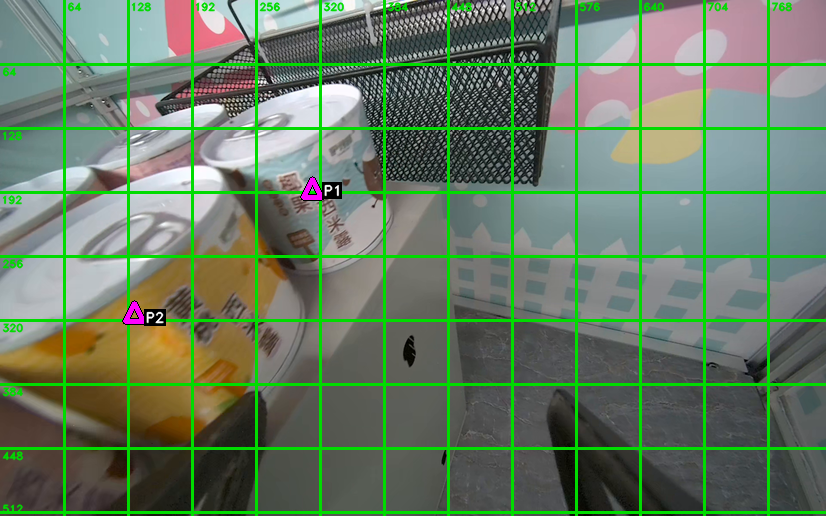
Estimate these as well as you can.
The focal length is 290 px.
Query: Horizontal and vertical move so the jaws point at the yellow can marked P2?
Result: left 2.5 inches, up 1.7 inches
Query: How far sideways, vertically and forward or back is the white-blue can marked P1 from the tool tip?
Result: left 1.5 inches, up 2.1 inches, forward 2.2 inches
